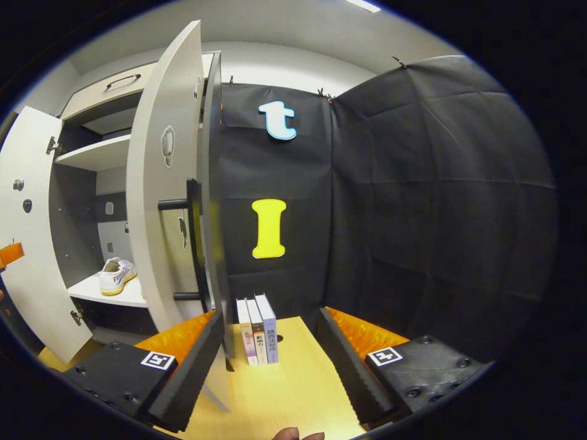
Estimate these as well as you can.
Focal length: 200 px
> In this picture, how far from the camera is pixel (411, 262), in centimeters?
64.7 cm
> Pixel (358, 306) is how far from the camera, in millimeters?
884 mm
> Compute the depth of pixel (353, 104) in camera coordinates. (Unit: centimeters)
86.4 cm
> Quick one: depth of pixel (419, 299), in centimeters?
58.9 cm
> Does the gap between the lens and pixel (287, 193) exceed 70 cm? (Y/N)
Y
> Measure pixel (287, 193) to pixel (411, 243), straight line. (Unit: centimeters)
63.9 cm
